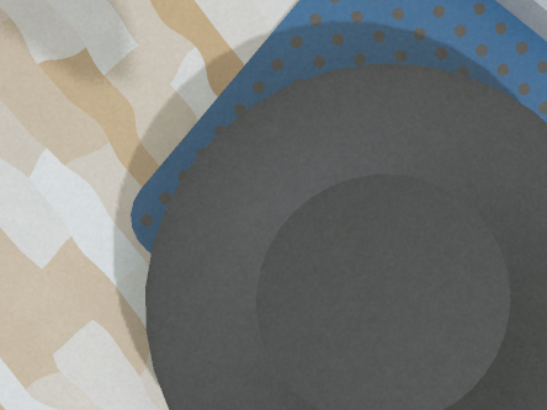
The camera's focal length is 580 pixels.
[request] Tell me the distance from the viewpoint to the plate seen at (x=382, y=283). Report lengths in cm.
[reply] about 20.1 centimetres
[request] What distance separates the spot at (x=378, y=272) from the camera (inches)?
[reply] about 7.9 inches
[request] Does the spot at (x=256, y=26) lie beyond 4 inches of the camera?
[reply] yep
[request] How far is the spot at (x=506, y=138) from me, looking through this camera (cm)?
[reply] about 18.7 centimetres
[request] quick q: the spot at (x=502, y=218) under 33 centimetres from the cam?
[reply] yep
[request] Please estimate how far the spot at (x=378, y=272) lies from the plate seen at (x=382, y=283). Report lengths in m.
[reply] about 0.004 metres
